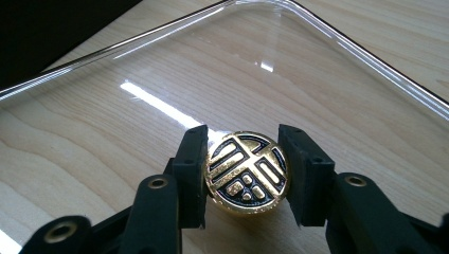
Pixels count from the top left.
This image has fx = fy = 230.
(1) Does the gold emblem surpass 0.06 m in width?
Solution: Nope.
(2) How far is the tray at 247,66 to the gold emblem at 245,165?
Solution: Approximately 0.097 m.
